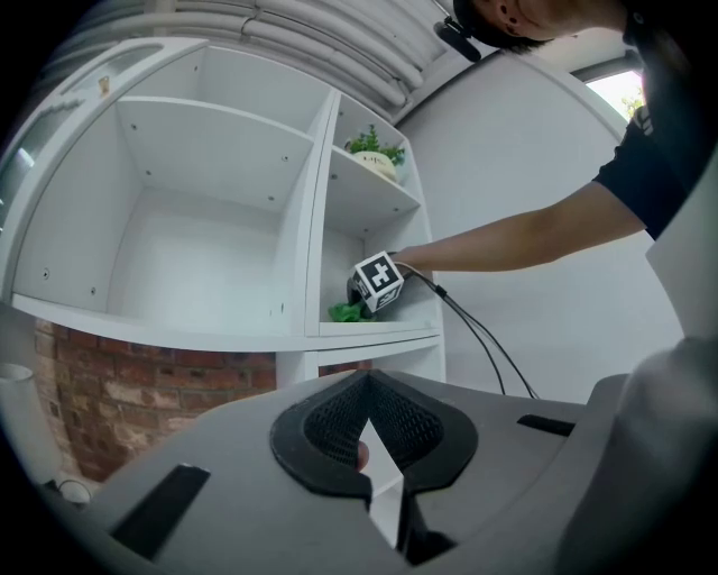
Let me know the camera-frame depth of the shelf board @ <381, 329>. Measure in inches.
9.4
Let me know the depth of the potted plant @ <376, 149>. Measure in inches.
14.0
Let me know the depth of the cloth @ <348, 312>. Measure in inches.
16.5
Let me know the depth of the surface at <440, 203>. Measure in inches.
29.3
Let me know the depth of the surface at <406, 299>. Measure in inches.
16.2
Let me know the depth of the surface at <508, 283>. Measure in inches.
19.7
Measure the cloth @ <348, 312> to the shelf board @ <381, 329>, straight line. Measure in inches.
7.6
